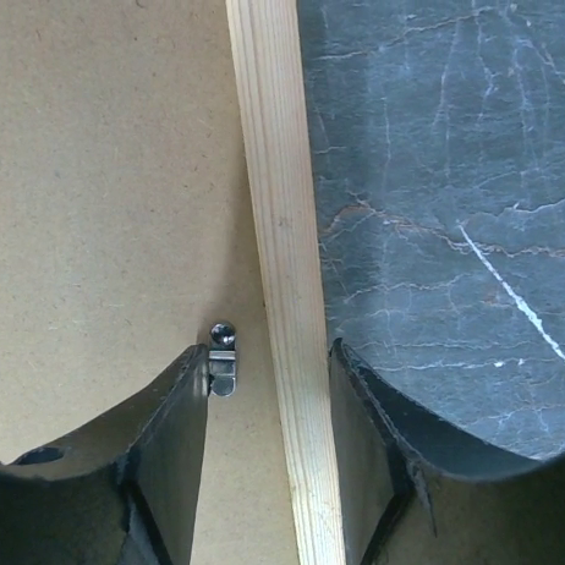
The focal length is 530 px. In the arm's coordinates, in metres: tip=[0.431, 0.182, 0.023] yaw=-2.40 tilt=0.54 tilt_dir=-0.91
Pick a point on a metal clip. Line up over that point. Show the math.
Metal clip: pixel (221, 333)
Going straight down, the gripper lands at: (268, 349)
Gap right in the picture ≈ -0.014 m
Gap up in the picture ≈ 0.003 m
Picture right, in the arm's axes = (cos(yaw), sin(yaw)) = (cos(-2.40), sin(-2.40)) = (-0.737, -0.675)
Picture up, in the arm's axes = (-sin(yaw), cos(yaw)) = (0.675, -0.737)
Move = gap right × picture right + gap up × picture up = -0.014 × (-0.737, -0.675) + 0.003 × (0.675, -0.737) = (0.012, 0.007) m
Goal = tip + move = (0.431, 0.182) + (0.012, 0.007) = (0.443, 0.189) m
Length of the move = √(0.012² + 0.007²) = 0.014 m
Already lined up (within 0.02 m)? 0.014 < 0.02, so yes
